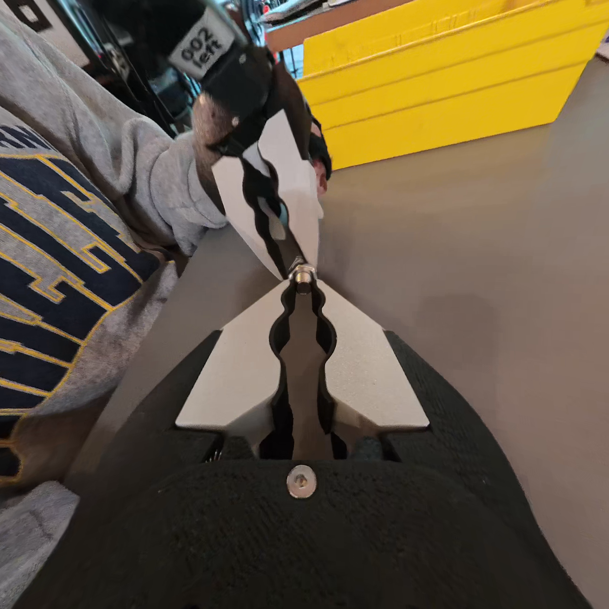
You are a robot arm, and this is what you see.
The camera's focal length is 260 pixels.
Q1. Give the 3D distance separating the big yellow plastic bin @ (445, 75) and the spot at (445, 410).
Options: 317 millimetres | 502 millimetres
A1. 317 millimetres

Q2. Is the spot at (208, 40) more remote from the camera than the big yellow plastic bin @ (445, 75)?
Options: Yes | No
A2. No

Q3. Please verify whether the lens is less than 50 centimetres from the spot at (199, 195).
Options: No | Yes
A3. Yes

